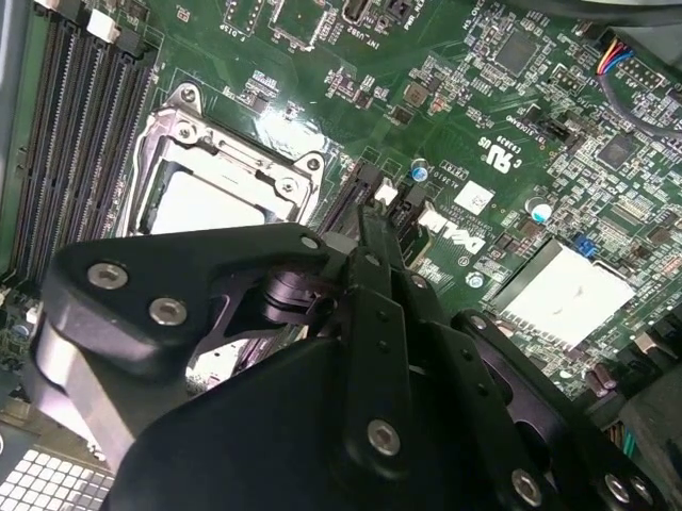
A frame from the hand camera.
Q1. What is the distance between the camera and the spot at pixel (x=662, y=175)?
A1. 0.170 metres from the camera.

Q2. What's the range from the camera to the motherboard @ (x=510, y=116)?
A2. Close to 0.163 metres.

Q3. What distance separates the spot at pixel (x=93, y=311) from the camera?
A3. Estimated at 0.066 metres.

